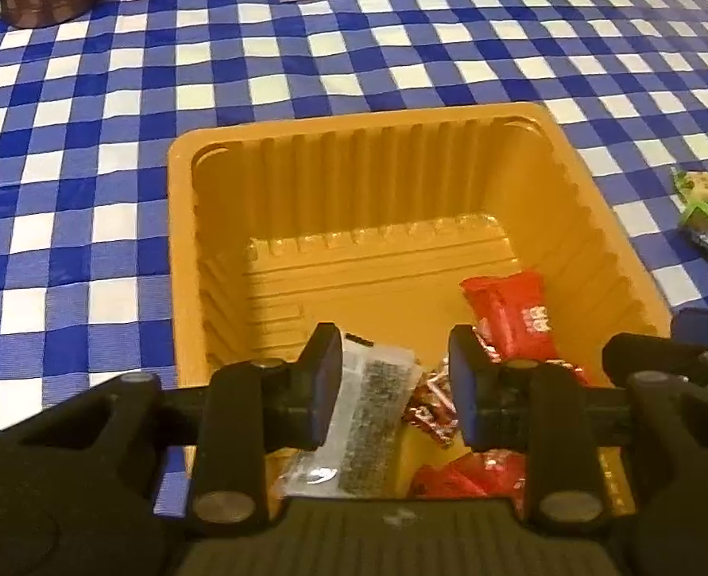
Checking: how far is the spot at pixel [136, 10] from my camera right now?
Answer: About 0.461 metres
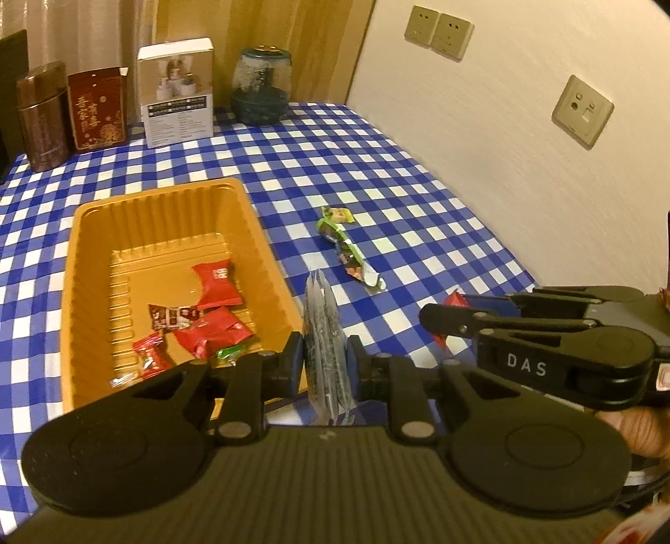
Checking: how far is the spot at pixel [204, 300] from my camera right now?
Answer: About 0.304 metres
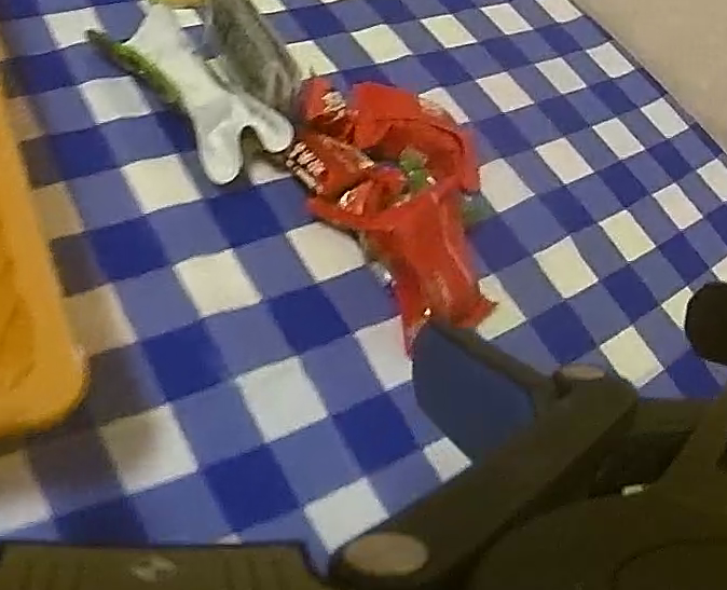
Checking: how far is the spot at pixel [265, 2] from my camera right now?
Answer: About 0.440 metres
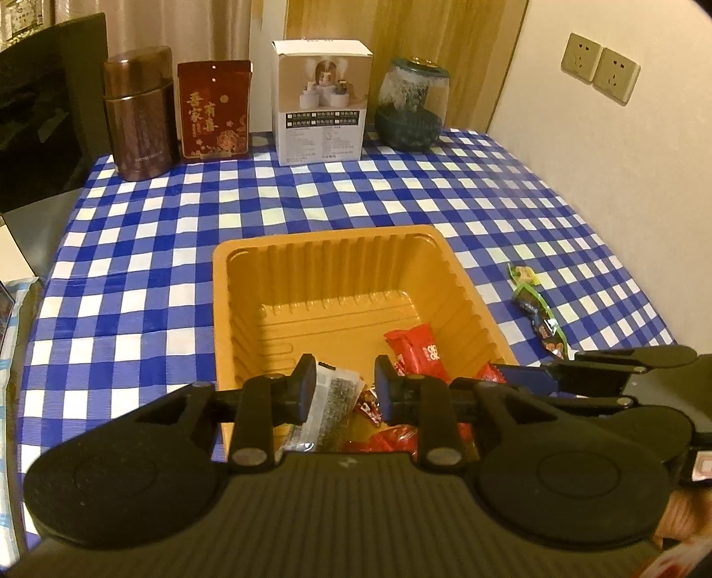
Checking: how far is the spot at pixel [443, 113] from my camera right now?
Answer: About 0.526 metres
